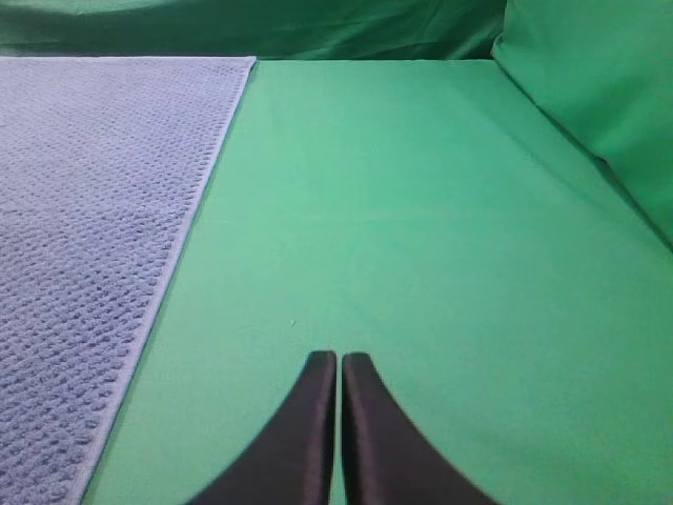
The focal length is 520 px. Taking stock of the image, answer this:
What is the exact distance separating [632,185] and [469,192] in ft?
0.396

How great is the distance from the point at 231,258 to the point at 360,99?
0.284 meters

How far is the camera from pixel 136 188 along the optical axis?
41.9cm

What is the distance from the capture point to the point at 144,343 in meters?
0.295

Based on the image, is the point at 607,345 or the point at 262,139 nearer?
the point at 607,345

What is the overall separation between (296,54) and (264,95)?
5.92 inches

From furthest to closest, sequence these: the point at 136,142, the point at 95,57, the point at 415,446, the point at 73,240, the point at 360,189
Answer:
the point at 95,57 > the point at 136,142 > the point at 360,189 > the point at 73,240 > the point at 415,446

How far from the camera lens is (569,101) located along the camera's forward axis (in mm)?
482

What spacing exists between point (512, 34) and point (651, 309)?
419 millimetres

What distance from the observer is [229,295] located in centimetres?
32.5

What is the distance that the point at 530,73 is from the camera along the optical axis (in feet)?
1.867

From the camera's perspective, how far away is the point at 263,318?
309mm

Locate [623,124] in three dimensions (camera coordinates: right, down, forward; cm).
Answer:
(22.1, -8.9, 40.3)

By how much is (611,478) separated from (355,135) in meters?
0.352

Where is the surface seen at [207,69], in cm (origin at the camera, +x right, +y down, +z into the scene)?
(-15.5, -20.7, 63.4)

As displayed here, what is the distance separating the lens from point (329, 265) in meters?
0.347

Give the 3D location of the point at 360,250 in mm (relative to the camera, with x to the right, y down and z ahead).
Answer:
(17, 7, 360)

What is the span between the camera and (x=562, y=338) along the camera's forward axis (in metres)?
0.297

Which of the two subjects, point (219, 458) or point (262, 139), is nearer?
point (219, 458)

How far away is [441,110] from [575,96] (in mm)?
127

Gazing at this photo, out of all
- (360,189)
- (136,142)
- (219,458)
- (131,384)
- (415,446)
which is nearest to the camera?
(415,446)

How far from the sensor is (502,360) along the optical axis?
285 mm
